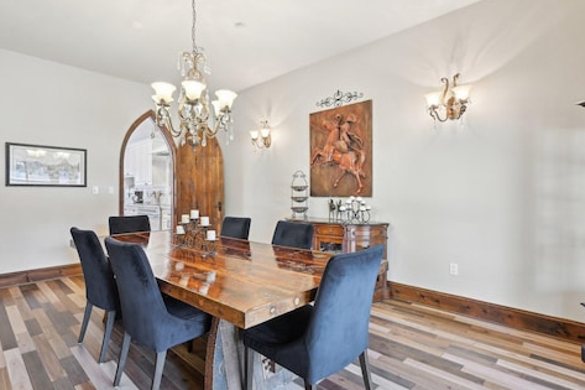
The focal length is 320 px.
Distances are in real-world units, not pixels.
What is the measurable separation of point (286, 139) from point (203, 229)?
256 cm

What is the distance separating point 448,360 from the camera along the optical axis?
236cm

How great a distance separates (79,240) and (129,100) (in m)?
3.41

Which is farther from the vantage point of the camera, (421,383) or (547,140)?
(547,140)

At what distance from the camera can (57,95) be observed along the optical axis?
4261mm

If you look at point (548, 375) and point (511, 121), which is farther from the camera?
point (511, 121)

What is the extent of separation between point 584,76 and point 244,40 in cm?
318

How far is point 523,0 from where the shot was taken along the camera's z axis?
2842 millimetres

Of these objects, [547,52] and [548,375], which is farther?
[547,52]

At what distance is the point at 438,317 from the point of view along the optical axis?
3145 millimetres

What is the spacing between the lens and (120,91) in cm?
483

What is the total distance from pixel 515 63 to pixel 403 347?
2.62 metres

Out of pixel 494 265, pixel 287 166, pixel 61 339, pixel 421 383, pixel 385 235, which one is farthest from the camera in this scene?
pixel 287 166

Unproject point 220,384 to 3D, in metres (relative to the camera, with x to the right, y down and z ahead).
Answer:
(-0.39, 1.01, 1.72)

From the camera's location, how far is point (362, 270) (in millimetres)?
1533

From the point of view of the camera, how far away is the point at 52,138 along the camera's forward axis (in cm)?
424

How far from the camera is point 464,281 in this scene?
322cm

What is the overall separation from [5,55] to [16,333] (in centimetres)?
340

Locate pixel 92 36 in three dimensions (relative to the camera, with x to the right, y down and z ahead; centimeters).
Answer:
(-227, -179, 352)

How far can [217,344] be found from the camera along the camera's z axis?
1.71 m

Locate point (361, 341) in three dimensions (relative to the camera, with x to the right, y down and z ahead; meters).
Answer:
(0.36, 0.76, 1.70)

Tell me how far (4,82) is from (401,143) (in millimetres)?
4891

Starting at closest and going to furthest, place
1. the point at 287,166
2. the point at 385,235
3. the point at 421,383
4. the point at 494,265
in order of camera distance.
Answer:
1. the point at 421,383
2. the point at 494,265
3. the point at 385,235
4. the point at 287,166
